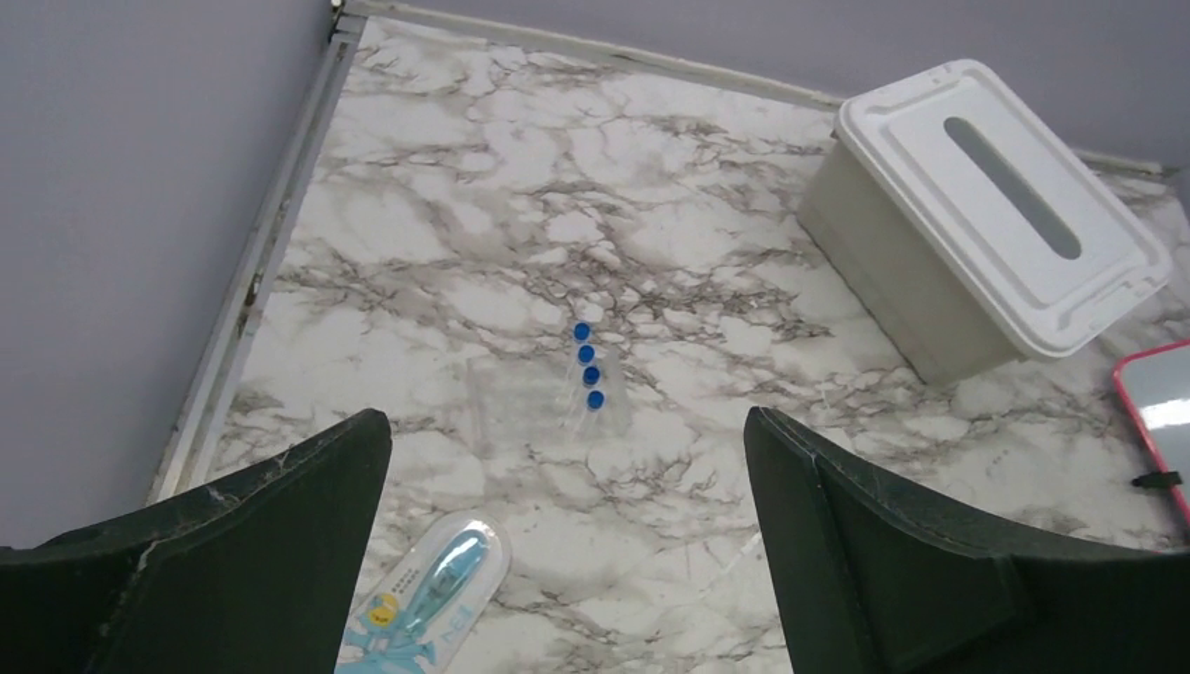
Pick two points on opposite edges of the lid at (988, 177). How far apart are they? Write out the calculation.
Real size ≈ 28.6 cm
Opposite edges: (905, 79), (1111, 322)
Size in the image = √((1111 − 905)² + (322 − 79)²) = 319 px
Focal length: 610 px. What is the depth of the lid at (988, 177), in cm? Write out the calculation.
Depth = focal length × real size / size in the image = 610 × 28.6 / 319 = 54.7 cm
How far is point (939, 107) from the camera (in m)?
0.578
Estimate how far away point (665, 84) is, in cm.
74.2
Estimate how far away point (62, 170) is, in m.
0.358
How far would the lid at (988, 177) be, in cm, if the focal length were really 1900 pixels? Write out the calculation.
Depth = focal length × real size / size in the image = 1900 × 28.6 / 319 = 170.3 cm
